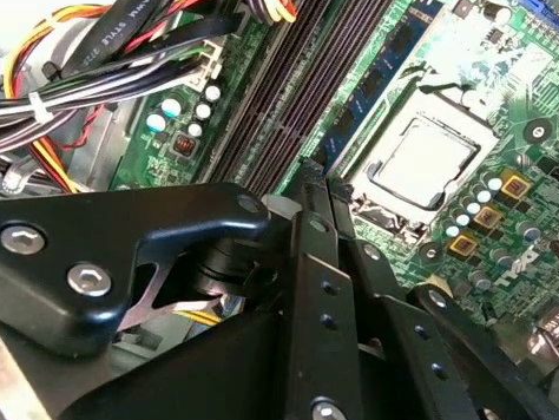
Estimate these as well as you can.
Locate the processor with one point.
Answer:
[423, 158]
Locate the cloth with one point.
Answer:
I don't see any cloth in this image.
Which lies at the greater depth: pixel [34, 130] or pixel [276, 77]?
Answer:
Pixel [276, 77]
